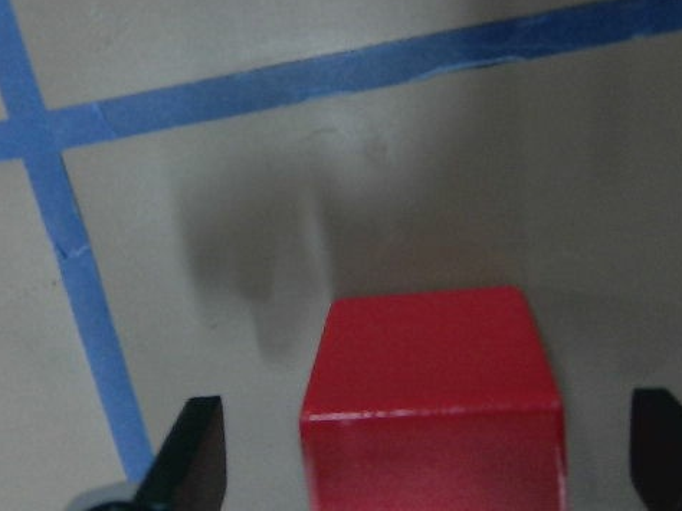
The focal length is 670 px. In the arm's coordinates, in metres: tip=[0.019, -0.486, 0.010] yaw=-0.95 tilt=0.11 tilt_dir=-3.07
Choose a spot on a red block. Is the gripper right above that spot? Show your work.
Red block: at (432, 406)
Going straight down, the gripper lands at: (422, 407)
Gap right in the picture ≈ 0.001 m
Gap up in the picture ≈ 0.020 m
Picture right, in the arm's axes = (cos(yaw), sin(yaw)) = (cos(-0.95), sin(-0.95)) = (0.582, -0.813)
Picture up, in the arm's axes = (-sin(yaw), cos(yaw)) = (0.813, 0.582)
Move = gap right * picture right + gap up * picture up = 0.001 * (0.582, -0.813) + 0.020 * (0.813, 0.582) = (0.017, 0.011) m
Target = tip + move = (0.019, -0.486) + (0.017, 0.011) = (0.036, -0.475) m
Distance to move = sqrt(0.017^2 + 0.011^2) = 0.02025 m
Lined up (within 0.02 m)? 0.02025 >= 0.02, so no
